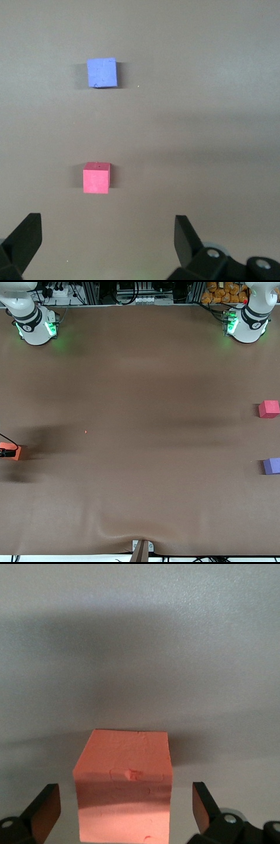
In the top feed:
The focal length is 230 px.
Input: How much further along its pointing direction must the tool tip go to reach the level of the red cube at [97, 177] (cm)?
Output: about 37.0 centimeters
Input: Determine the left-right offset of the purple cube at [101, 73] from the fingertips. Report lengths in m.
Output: left by 0.035 meters
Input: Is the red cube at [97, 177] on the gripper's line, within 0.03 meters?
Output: no
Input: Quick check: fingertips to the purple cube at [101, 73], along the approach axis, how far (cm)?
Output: about 34.1 centimeters
